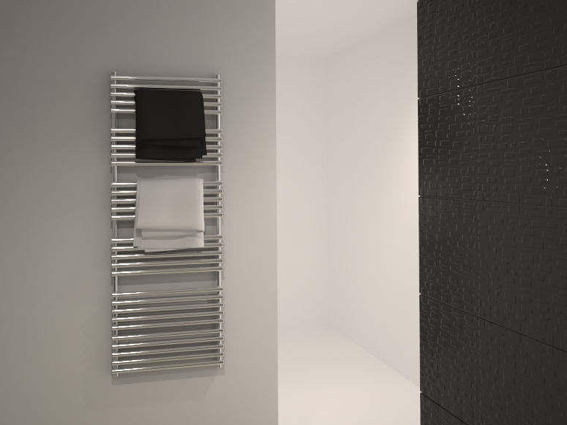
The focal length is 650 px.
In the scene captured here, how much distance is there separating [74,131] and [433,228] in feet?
5.33

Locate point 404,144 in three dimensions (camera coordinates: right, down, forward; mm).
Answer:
(857, -477, 4600)

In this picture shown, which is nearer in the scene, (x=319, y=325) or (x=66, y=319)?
(x=66, y=319)

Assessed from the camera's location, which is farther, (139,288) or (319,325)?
(319,325)

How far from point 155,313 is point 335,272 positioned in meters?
3.36

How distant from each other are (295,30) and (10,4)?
2.61 m

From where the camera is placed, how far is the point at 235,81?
9.48ft

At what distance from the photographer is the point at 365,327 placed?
17.7ft

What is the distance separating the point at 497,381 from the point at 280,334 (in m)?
4.50

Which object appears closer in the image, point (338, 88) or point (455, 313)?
point (455, 313)

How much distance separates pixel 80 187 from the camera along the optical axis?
9.01 feet

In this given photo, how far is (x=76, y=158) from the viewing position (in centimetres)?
273

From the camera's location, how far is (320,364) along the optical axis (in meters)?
5.07

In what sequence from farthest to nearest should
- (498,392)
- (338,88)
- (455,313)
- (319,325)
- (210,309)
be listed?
(319,325), (338,88), (210,309), (455,313), (498,392)

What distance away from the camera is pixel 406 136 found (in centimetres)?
457

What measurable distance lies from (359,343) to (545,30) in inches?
176

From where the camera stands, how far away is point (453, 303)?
1714 mm

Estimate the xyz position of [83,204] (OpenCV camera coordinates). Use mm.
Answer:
(-843, -36, 2753)

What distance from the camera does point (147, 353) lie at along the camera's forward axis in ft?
9.26

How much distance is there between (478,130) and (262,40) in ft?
5.15

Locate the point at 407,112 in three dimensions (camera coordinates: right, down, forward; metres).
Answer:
(0.87, -0.70, 4.54)

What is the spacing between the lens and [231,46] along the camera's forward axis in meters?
2.88

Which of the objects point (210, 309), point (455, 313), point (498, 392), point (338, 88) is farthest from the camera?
point (338, 88)
